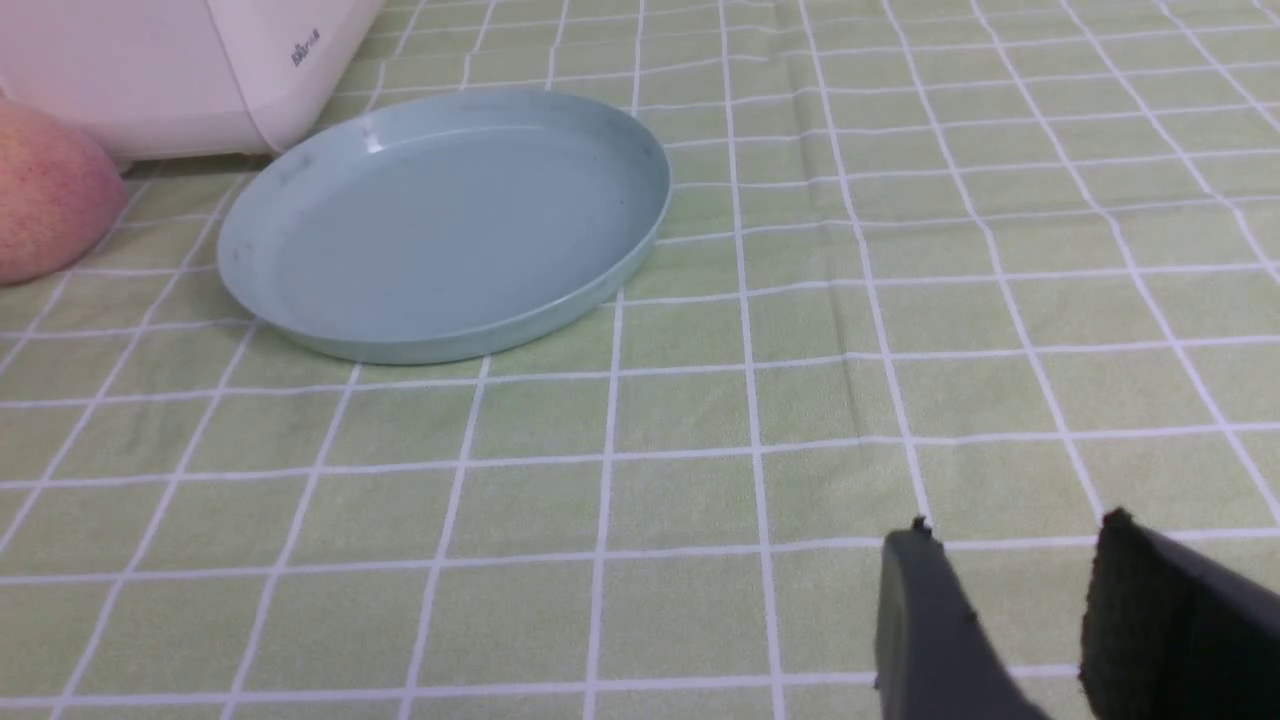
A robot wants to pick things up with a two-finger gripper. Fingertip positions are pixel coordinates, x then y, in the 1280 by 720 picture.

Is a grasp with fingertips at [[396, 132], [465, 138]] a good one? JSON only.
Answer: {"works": false, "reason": "slips"}

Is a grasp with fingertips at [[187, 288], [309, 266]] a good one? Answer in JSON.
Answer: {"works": true}

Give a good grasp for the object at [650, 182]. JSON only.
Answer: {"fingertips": [[184, 294], [312, 260]]}

